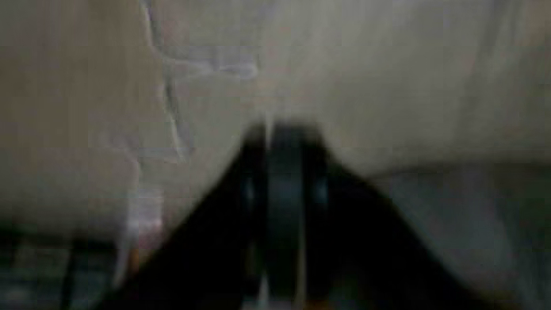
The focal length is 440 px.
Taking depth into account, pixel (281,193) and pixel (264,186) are 0.004 metres apart.
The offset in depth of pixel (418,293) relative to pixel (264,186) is -0.033 metres.
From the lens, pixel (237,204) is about 0.089 metres away.
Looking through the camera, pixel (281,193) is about 0.095 metres away.
